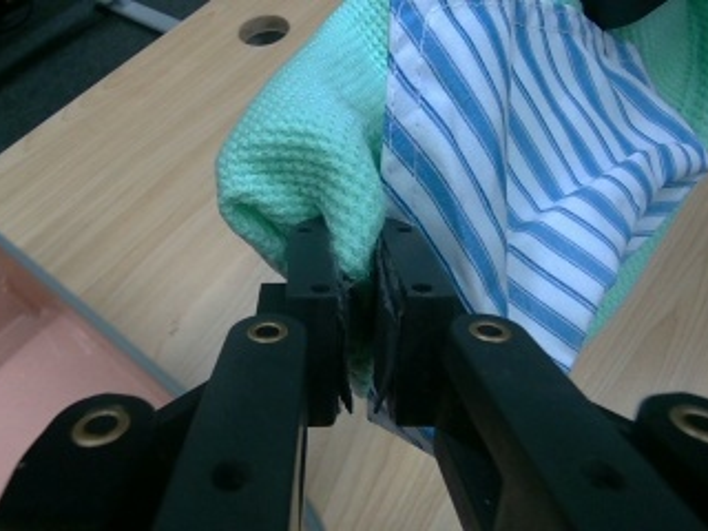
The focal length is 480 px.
Q: Would you say pixel (189,279) sits under 78 cm away from the camera?
A: Yes.
Q: How far are pixel (257,403) and pixel (189,279) from each other? Roughly is fine.
A: Approx. 27 cm.
Q: Pixel (257,403) is how far from the camera? Roughly is fine.
A: Approx. 6 cm.
Q: How far back from the lens is pixel (268,408)? Roughly is fine.
A: Approx. 6 cm.
Q: the depth at pixel (521,175)? Roughly is fine.
A: Approx. 14 cm.
Q: Give the depth of pixel (213,275) relative to the camera. Roughly is fine.
A: Approx. 31 cm.
